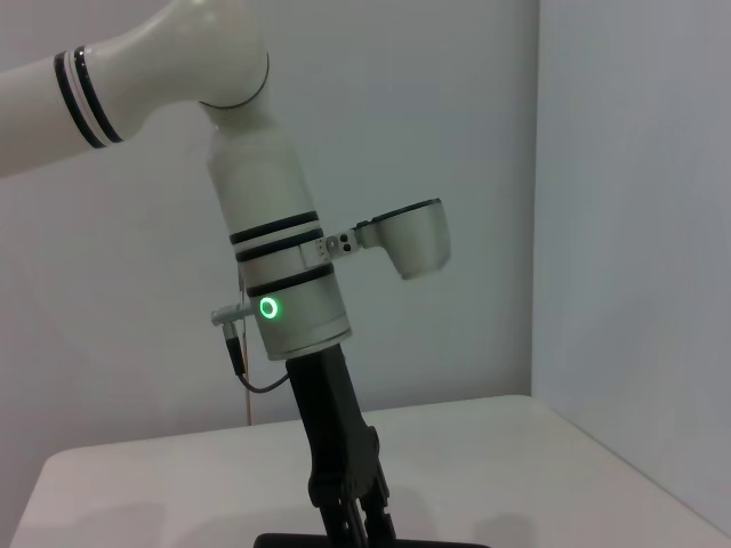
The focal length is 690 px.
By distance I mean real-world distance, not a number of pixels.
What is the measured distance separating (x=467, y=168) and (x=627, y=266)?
0.244 metres

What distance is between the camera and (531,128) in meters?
0.850

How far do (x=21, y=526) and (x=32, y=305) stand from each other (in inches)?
9.67

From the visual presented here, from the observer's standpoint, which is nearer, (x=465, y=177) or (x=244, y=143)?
(x=244, y=143)

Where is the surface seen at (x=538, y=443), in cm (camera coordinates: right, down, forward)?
(17.8, 18.0, 74.9)

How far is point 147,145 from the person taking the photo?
2.476 ft

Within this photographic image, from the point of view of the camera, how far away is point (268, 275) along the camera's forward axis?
0.406 m

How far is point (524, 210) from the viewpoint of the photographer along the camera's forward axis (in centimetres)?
87.2

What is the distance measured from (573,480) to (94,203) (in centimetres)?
57.3

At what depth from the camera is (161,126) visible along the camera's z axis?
29.66 inches

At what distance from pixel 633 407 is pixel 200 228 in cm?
49.7

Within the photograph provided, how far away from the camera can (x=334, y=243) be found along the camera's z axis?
424 mm

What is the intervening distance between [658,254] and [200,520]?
0.480 metres

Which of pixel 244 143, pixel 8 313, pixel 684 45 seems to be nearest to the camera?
pixel 244 143

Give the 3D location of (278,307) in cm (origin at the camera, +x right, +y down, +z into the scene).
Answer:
(-5.6, 1.8, 40.8)

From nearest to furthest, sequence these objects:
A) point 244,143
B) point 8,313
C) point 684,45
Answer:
point 244,143
point 684,45
point 8,313

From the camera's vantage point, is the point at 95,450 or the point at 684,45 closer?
the point at 684,45

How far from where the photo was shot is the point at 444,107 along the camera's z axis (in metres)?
0.821

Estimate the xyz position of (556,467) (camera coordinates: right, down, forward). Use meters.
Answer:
(0.184, 0.191, 0.696)

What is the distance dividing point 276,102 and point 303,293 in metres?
0.427

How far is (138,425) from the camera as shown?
0.821 metres

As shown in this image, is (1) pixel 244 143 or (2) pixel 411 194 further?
(2) pixel 411 194

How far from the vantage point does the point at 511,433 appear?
77.6cm
